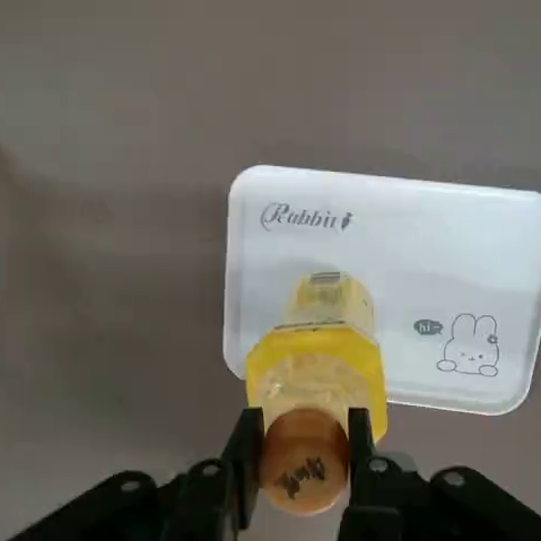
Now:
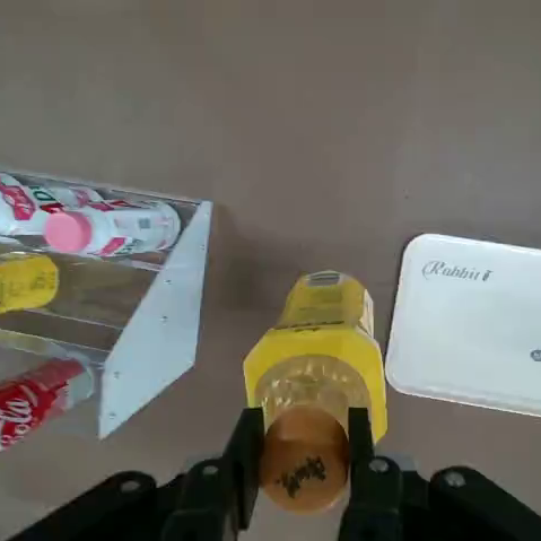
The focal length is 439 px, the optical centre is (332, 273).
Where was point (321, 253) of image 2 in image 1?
[127, 201]
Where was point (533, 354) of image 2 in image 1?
[418, 325]
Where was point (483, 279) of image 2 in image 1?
[343, 226]
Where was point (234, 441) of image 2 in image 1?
on the gripper
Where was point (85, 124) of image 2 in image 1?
out of view
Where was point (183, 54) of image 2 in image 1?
out of view
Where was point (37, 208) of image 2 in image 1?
out of view
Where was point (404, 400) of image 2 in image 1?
hidden
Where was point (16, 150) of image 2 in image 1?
out of view
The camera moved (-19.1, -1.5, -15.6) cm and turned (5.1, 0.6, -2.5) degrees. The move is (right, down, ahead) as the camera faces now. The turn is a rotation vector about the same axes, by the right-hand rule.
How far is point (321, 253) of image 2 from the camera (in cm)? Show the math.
In image 1: (127, 201)
Lens distortion: small
Without the rotation = (127, 201) rotated by (-5.1, -0.6, 2.5) degrees = (126, 232)
Parallax in x = 126 - 321 = -195 px
Pixels from centre = 126 - 332 = -206 px
Depth = (focal length * move right - pixels from centre * move ahead) / parallax = (439 * (-19.1) - (-206) * (-15.6)) / (-195) = (-8384.9 - 3213.6) / (-195) = -11598.5 / (-195) = 59.5 cm
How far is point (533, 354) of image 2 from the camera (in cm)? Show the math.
In image 1: (418, 325)
Lens distortion: small
Without the rotation = (418, 325) rotated by (-5.1, -0.6, 2.5) degrees = (411, 369)
Parallax in x = 411 - 533 = -122 px
Pixels from centre = 411 - 332 = 79 px
Depth = (focal length * move right - pixels from centre * move ahead) / parallax = (439 * (-19.1) - 79 * (-15.6)) / (-122) = (-8384.9 - (-1232.4)) / (-122) = -7152.5 / (-122) = 58.6 cm
